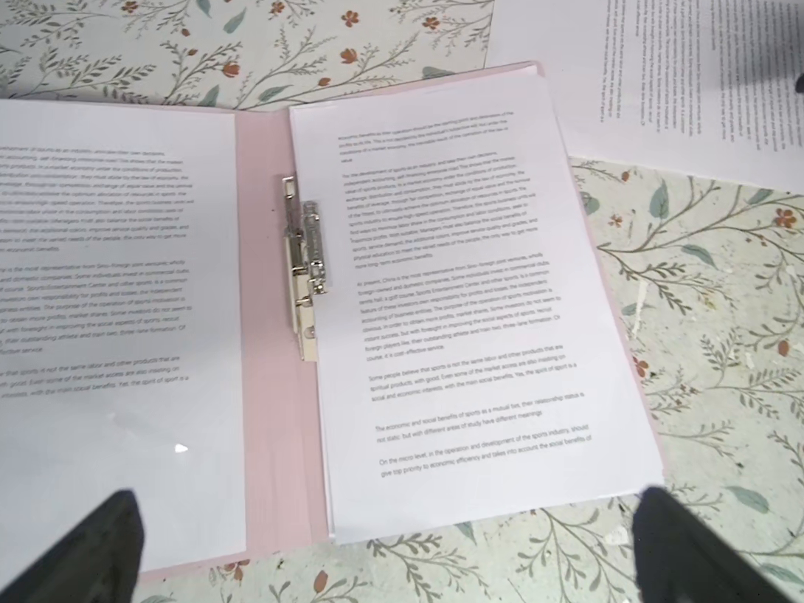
In image terms, the vertical direction the pale pink folder seen at 279,378 must move to reach the clip seen at 304,219 is up.
As viewed by the camera, the gripper fingers sit, relative to the pale pink folder seen at 279,378, on the right.
Decreasing the gripper's distance from the clip seen at 304,219 requires a lateral move to the left.
